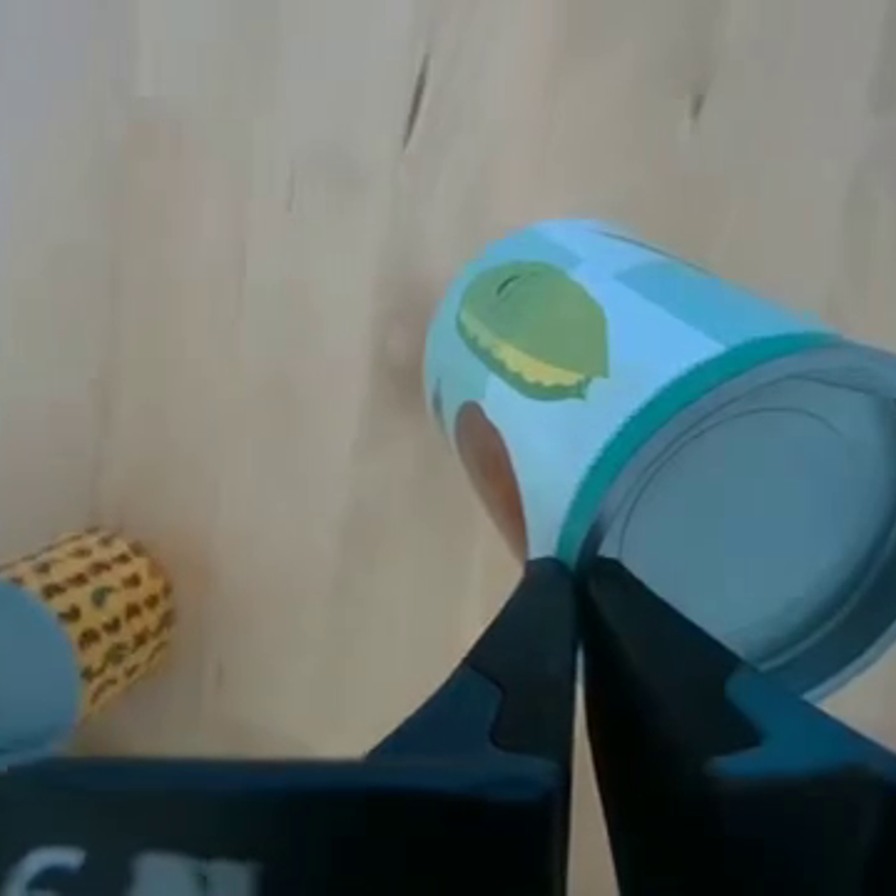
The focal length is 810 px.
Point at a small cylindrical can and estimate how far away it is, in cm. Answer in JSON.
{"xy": [28, 638], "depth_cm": 24.8}
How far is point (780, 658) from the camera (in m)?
0.136
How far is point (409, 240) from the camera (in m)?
0.265
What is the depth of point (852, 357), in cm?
10.8
